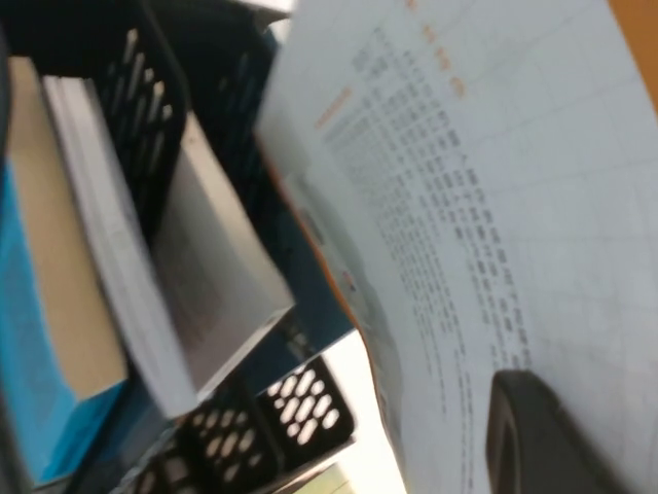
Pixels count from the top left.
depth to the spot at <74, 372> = 9.3 in.
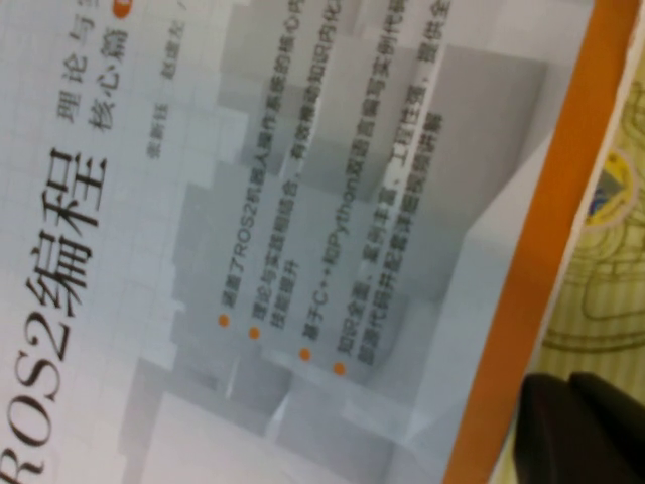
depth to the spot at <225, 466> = 5.3 in.
